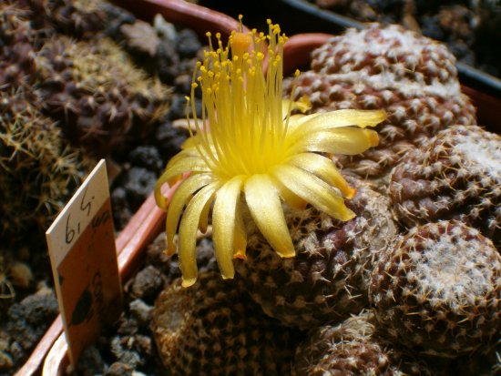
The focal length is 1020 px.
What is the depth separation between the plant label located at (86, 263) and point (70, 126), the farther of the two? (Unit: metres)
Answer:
0.025
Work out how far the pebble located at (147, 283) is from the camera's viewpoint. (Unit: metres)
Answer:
0.161
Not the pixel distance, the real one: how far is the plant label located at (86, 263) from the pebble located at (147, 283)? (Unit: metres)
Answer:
0.019
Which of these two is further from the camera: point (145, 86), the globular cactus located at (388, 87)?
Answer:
point (145, 86)
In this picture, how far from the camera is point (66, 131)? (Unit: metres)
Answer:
0.170
